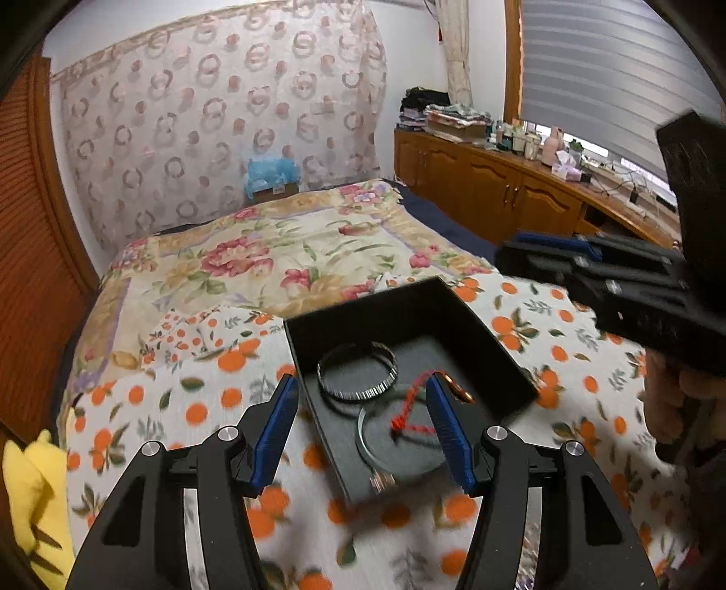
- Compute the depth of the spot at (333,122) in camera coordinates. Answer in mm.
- 1612 millimetres.
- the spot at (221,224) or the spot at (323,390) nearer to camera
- The spot at (323,390).
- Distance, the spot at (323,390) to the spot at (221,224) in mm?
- 1138 millimetres.
